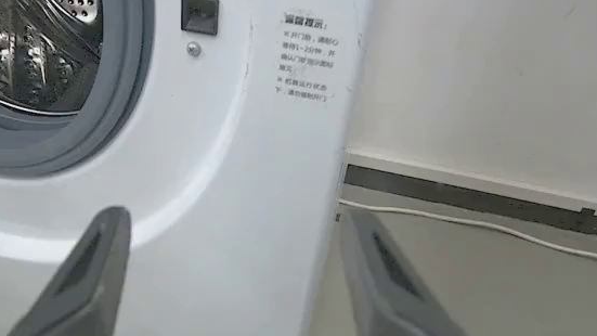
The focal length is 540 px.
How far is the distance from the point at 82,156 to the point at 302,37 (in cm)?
20.6

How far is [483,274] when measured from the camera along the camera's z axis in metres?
0.84

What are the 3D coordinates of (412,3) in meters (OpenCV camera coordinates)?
(0.158, -0.234, 0.799)

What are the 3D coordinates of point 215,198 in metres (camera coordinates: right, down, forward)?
(-0.058, 0.021, 0.359)

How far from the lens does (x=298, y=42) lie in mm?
288

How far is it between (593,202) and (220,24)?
2.582ft

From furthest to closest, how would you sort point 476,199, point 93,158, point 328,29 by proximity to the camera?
point 476,199 > point 93,158 > point 328,29

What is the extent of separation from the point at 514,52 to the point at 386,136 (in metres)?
0.22

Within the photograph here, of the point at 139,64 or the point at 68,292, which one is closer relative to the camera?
the point at 68,292

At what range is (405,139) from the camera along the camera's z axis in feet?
3.02

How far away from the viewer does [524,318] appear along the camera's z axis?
784mm

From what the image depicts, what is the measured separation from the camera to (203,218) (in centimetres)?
37.1

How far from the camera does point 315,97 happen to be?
0.30 metres

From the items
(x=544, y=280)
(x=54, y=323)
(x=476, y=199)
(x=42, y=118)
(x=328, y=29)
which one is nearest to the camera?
(x=54, y=323)

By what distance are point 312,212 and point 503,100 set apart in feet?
1.95

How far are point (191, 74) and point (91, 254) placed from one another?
255mm

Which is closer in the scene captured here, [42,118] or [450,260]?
[42,118]

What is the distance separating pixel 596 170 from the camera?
87.4 cm

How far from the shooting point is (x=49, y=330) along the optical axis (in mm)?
74

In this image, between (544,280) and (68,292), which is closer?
(68,292)

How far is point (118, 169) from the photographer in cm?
39.2

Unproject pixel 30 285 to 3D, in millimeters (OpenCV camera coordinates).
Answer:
(-253, 111, 468)

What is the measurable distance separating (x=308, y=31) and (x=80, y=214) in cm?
26.3
